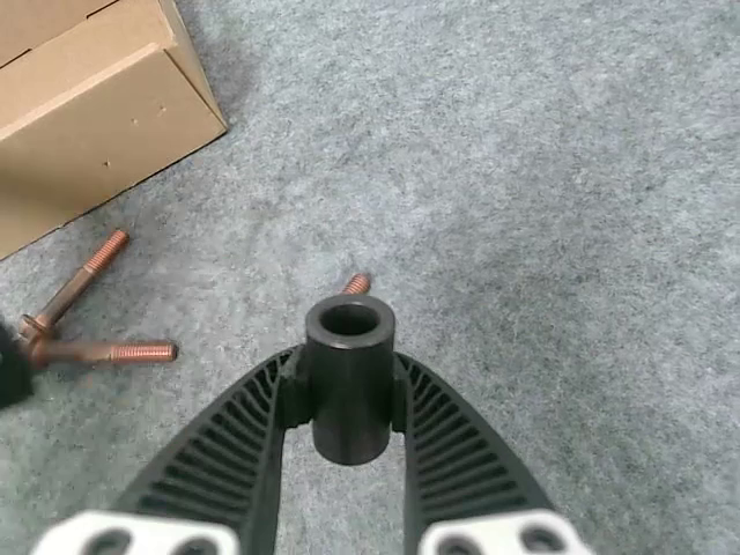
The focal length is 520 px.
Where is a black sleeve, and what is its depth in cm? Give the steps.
Location: (349, 422)
Edge pixels: (337, 462), (340, 294)
Span in the image = √((340 − 337)² + (462 − 294)²) = 168 px
Real span ≈ 4.1 cm
Distance = focal length × real span / span in the image = 520 × 4.1 / 168 = 12.7 cm
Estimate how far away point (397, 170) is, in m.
0.273
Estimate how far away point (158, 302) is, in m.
0.276
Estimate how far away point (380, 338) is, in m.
0.112
